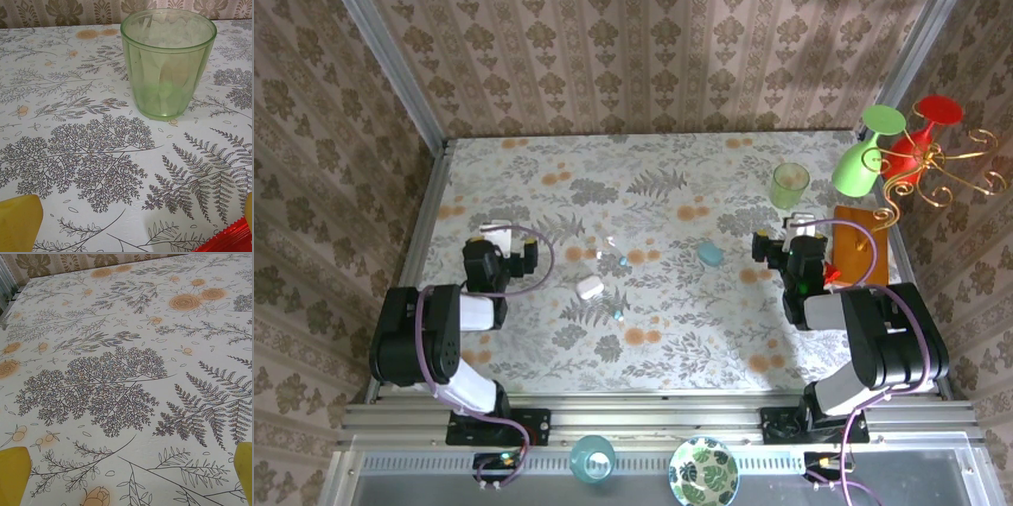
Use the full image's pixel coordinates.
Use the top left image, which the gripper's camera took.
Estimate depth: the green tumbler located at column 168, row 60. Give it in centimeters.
15.6 centimeters.
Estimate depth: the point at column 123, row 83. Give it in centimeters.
27.2 centimeters.
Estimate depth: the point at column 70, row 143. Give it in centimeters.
21.1 centimeters.
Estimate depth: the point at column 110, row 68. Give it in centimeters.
29.6 centimeters.
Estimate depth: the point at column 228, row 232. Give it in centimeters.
13.0 centimeters.
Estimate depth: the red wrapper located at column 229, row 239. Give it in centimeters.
12.8 centimeters.
